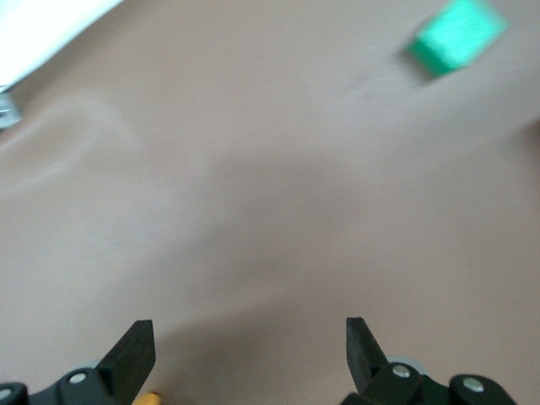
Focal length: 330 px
The green cube is located 302mm from the end effector's fingertips.
